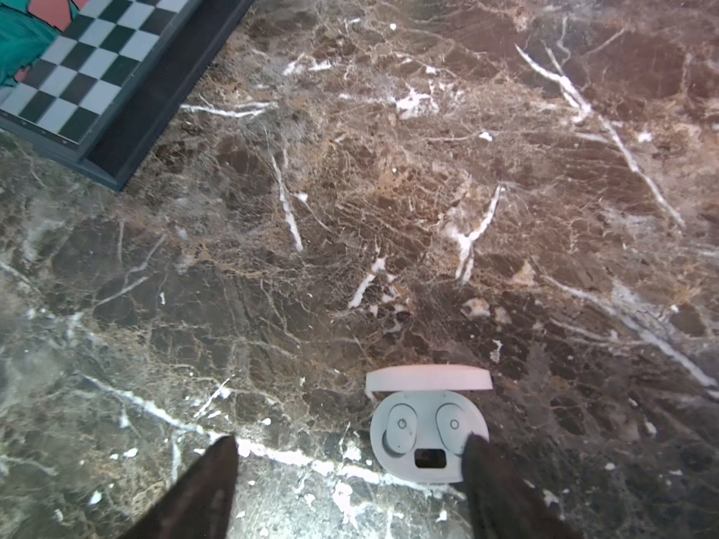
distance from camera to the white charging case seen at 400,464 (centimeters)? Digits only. 15.6
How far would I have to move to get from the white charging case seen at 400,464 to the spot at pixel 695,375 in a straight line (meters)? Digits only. 0.164
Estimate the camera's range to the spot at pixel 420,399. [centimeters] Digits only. 15.6
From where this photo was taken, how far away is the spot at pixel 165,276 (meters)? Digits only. 0.225
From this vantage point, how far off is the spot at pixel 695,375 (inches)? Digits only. 6.6
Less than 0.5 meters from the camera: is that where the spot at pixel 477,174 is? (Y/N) Y.
